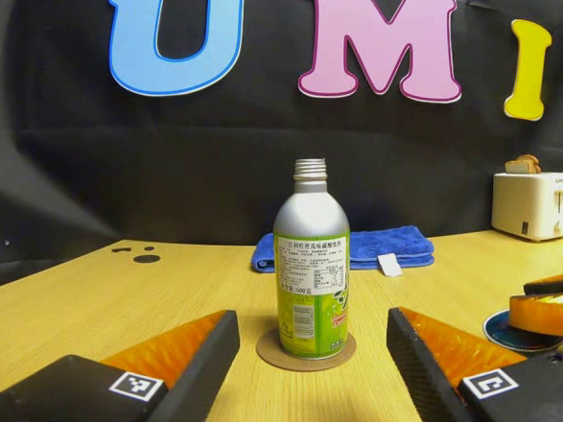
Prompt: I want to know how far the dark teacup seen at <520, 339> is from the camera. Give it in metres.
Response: 0.199

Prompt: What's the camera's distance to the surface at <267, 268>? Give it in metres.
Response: 0.502

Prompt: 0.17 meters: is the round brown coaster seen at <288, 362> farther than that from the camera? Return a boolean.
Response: True

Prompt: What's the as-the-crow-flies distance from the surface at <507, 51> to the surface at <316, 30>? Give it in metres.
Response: 0.492

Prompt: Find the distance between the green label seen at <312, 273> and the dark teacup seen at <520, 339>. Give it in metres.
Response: 0.216

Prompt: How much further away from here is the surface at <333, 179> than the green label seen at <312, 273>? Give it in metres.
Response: 0.415

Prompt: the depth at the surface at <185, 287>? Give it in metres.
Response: 0.432

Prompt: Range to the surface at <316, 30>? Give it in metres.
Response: 0.518

